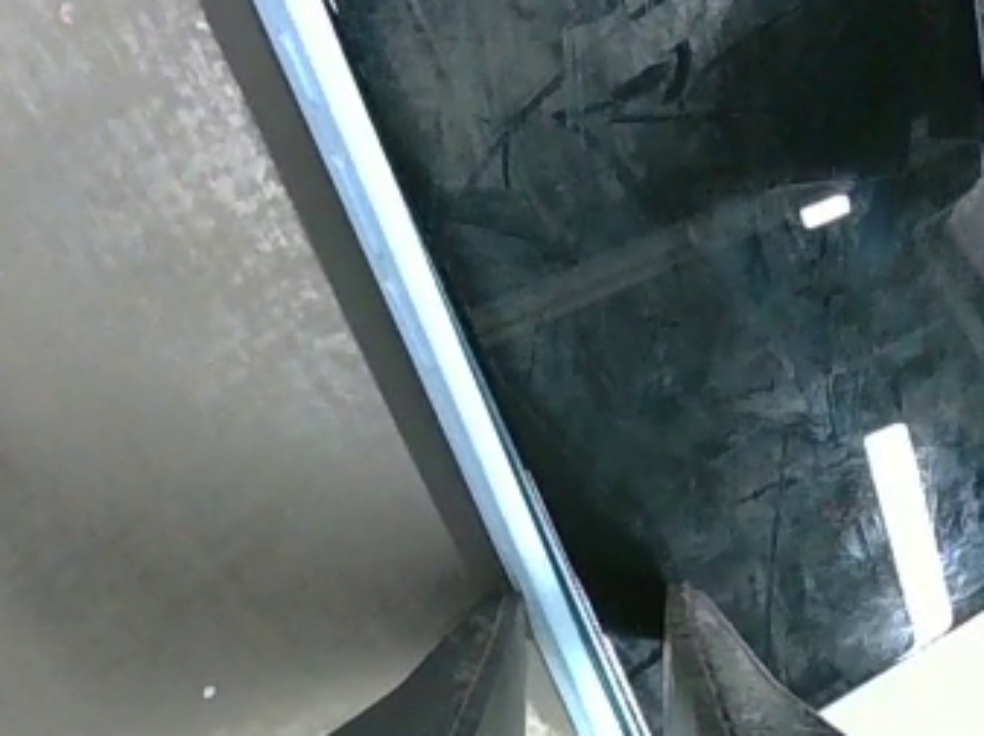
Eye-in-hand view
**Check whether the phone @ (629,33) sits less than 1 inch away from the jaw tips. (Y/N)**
N

